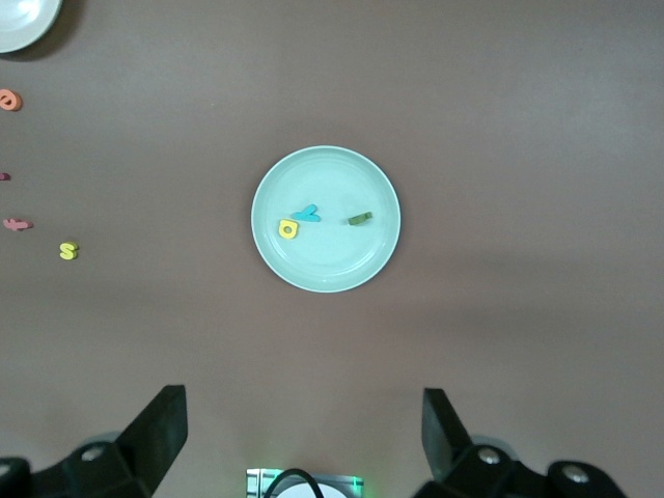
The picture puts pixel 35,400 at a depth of 25.4 inches.
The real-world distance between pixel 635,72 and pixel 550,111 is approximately 4.4 inches.
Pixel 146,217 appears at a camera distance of 22.2 inches.
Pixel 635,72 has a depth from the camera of 19.8 inches.
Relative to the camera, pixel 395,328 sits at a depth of 23.5 inches.
